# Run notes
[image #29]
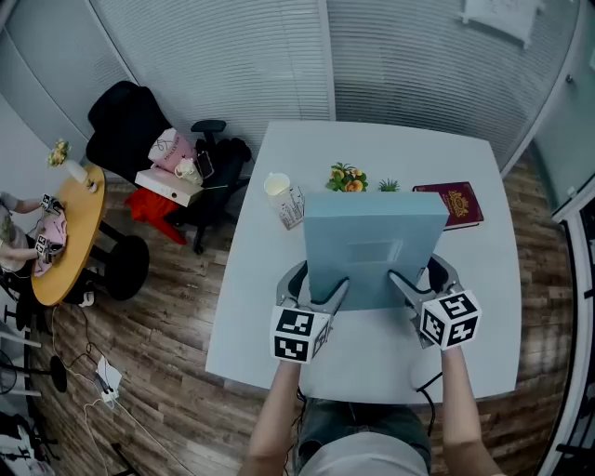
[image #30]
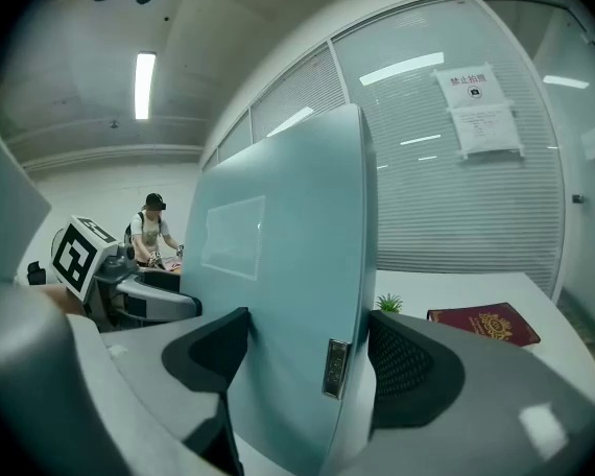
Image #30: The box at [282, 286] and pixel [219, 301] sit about 2.5 inches from each other.
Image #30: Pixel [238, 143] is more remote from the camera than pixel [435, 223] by 43.9 inches.
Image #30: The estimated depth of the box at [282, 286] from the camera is 3.0 inches.
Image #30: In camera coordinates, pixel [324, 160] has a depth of 2.9 inches.
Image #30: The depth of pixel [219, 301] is 4.2 inches.
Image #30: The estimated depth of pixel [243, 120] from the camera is 61.1 inches.
